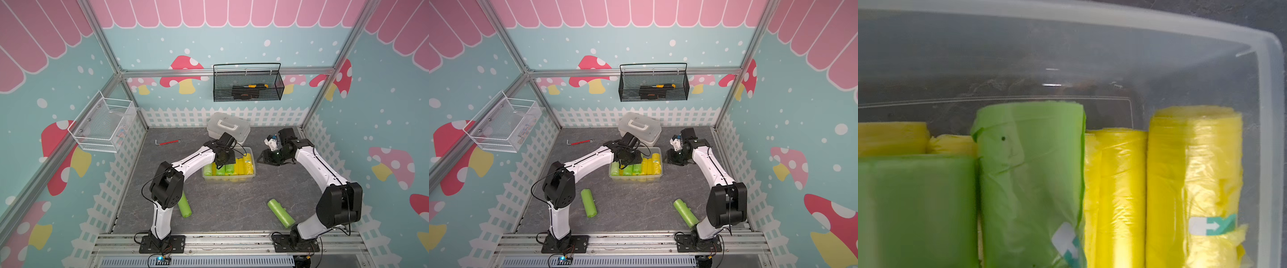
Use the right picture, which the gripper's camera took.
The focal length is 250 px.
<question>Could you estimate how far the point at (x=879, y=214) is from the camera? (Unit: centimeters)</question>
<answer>7.4 centimeters.</answer>
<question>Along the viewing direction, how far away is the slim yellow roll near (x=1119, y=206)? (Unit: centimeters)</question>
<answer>16.5 centimeters.</answer>
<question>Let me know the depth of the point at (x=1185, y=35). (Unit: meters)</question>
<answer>0.126 meters.</answer>
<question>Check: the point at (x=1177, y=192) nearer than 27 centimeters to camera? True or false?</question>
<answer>True.</answer>
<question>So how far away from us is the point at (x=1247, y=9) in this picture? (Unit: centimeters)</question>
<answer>28.2 centimeters.</answer>
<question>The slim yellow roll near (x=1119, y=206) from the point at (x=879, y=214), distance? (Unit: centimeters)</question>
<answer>13.2 centimeters.</answer>
